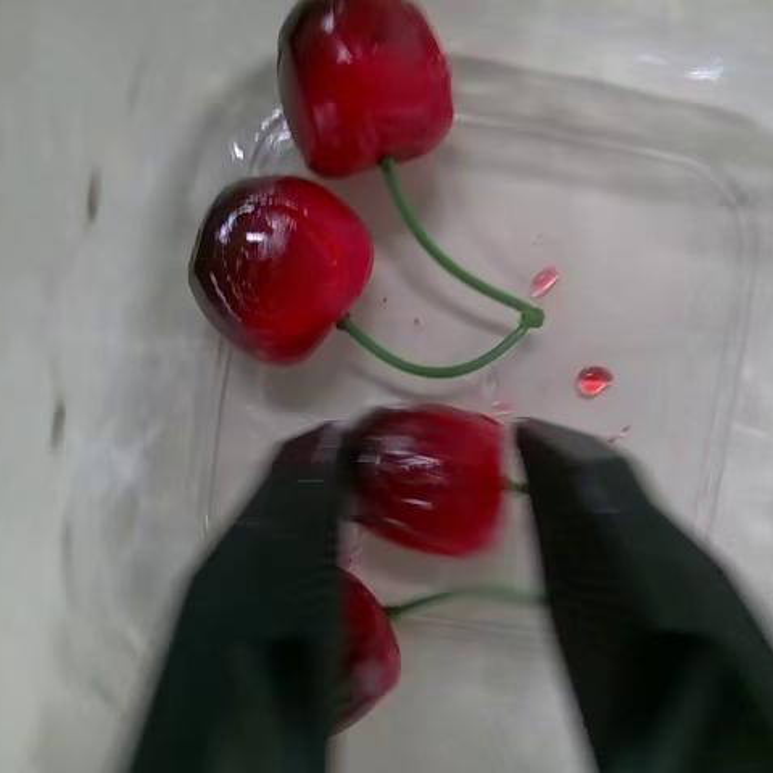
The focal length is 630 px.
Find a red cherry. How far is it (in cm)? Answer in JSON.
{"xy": [363, 63], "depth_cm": 9.7}
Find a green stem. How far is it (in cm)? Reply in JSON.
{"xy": [530, 313], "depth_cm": 12.3}
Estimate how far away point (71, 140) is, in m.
0.117
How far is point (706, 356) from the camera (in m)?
0.126
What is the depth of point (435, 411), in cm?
10.5
